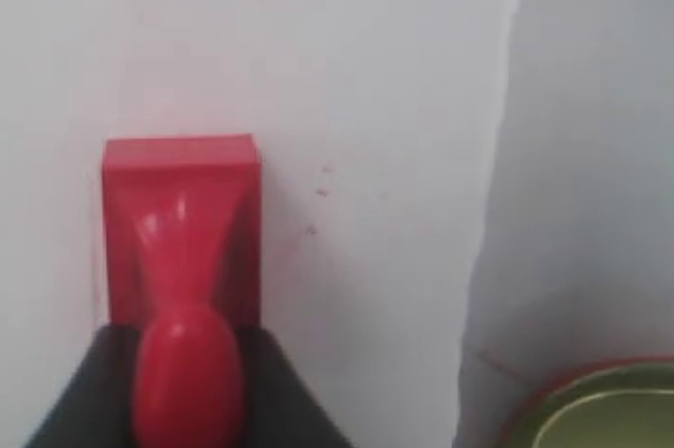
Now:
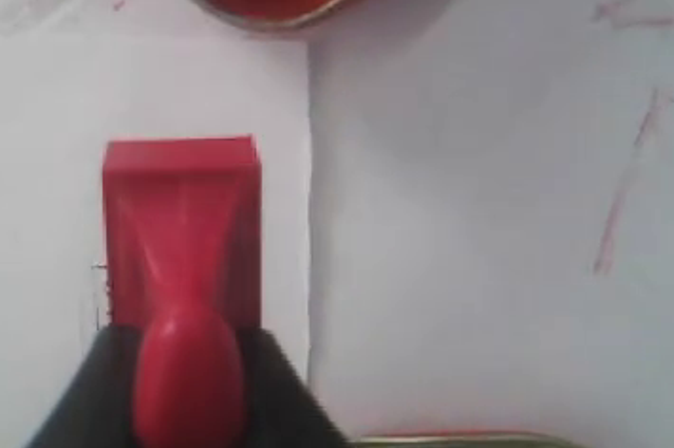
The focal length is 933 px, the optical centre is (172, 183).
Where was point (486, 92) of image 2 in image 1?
out of view
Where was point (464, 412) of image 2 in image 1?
out of view
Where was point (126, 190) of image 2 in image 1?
moved
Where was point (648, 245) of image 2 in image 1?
out of view
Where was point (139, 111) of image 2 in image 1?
out of view
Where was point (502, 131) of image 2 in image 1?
out of view
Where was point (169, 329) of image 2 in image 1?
moved
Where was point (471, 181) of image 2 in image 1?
out of view
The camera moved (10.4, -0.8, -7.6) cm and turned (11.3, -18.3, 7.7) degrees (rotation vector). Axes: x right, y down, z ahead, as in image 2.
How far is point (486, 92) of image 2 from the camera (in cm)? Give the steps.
Match in image 1: out of view, so can't triangulate
Estimated depth ≈ 19.3 cm
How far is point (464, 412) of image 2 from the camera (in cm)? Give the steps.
Match in image 1: out of view, so can't triangulate
Estimated depth ≈ 19.8 cm
